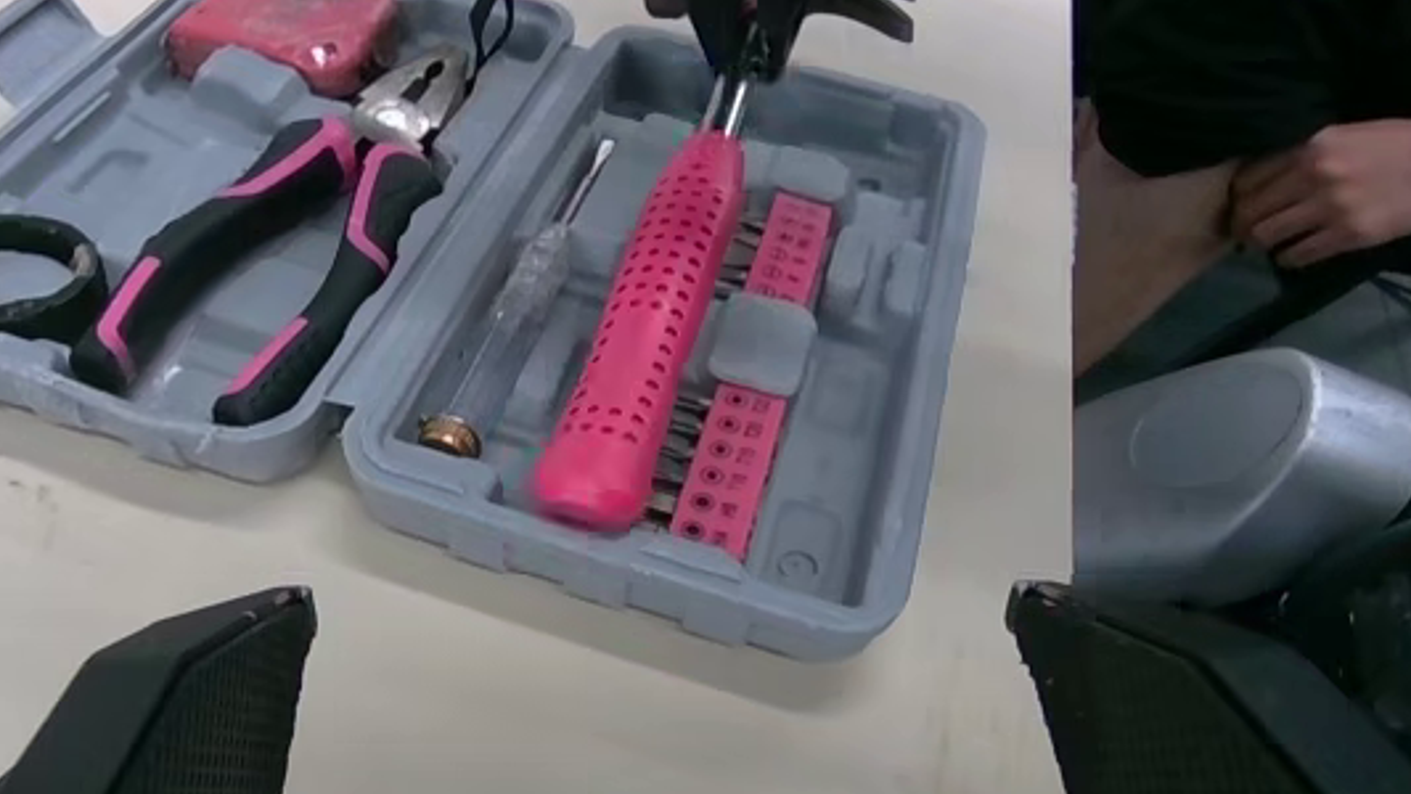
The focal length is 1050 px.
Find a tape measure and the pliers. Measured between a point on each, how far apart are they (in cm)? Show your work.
Tape measure: pixel (284, 6), depth ≈ 31.3 cm
Pliers: pixel (342, 165), depth ≈ 27.8 cm
Difference in the image plane ≈ 6.6 cm
Depth difference = 31.3 - 27.8 = 3.5 cm
Straight-line distance = sqrt(difference in the image plane^2 + depth difference^2) = sqrt(6.6^2 + 3.5^2) = 7.5 cm
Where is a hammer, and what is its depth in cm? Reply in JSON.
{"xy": [652, 295], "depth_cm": 23.7}
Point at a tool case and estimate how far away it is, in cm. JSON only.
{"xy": [641, 580], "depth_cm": 20.5}
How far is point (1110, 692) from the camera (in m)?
0.085
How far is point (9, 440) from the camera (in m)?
0.238
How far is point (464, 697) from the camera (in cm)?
21.2
